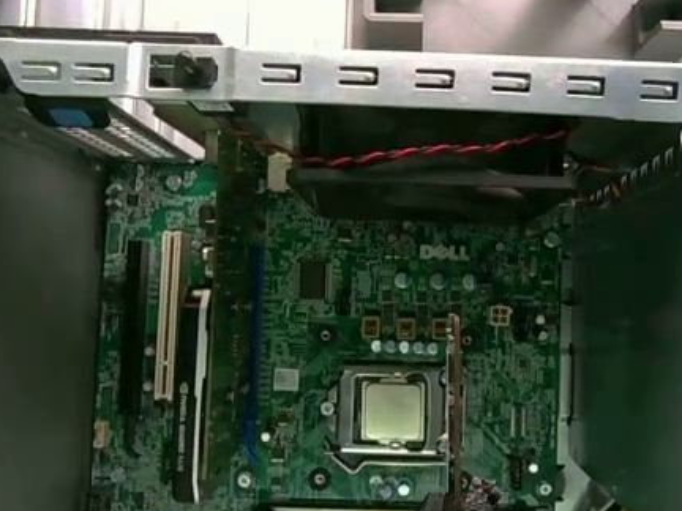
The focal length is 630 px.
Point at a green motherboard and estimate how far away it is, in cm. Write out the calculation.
Location: (313, 316)
Edge pixels: (99, 381), (556, 420)
Size in pixels = √((556 - 99)² + (420 - 381)²) = 459 px
Real size ≈ 24.3 cm
Depth = focal length · real size / size in pixels = 630 · 24.3 / 459 = 33.4 cm
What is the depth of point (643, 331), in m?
0.239
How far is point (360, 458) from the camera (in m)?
0.327
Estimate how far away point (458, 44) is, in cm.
34.9
